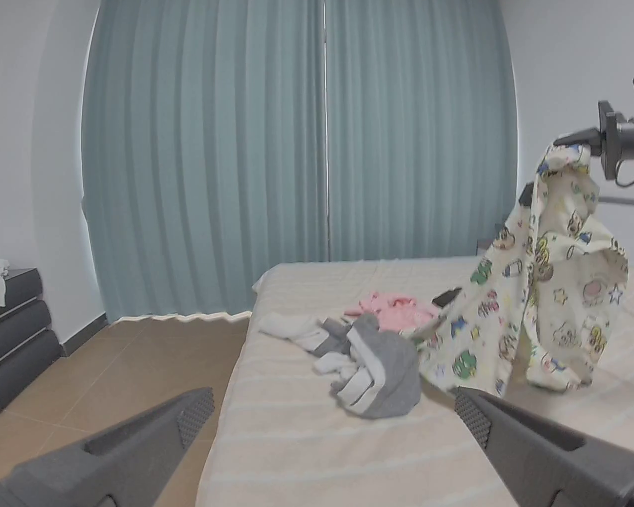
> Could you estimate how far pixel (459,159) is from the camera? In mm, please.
1744 mm.
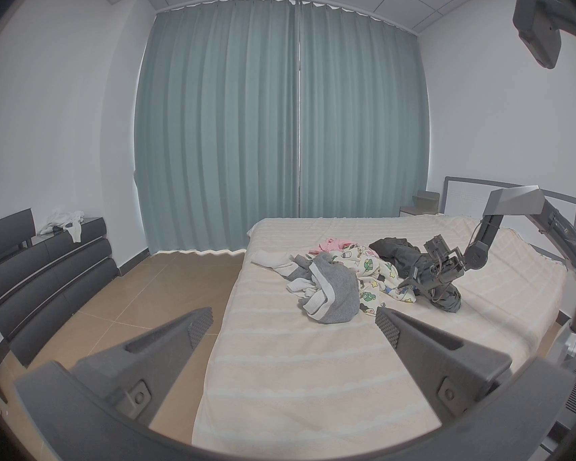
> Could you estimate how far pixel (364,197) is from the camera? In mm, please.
1771 mm.
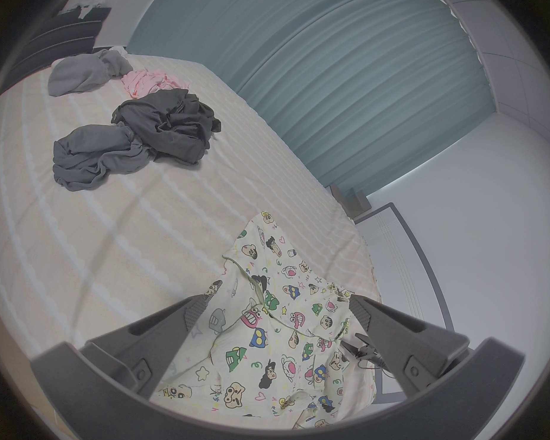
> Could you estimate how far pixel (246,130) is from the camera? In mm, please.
709 mm.
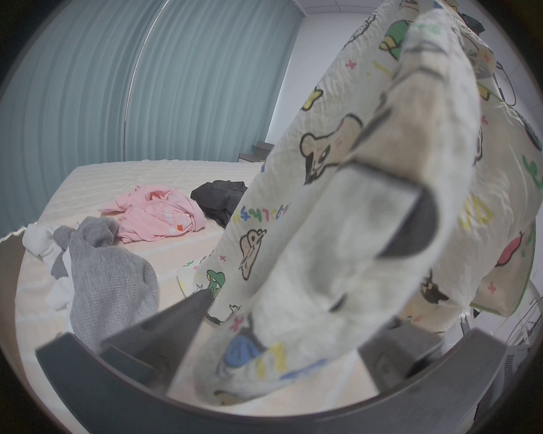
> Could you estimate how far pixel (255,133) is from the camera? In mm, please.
1798 mm.
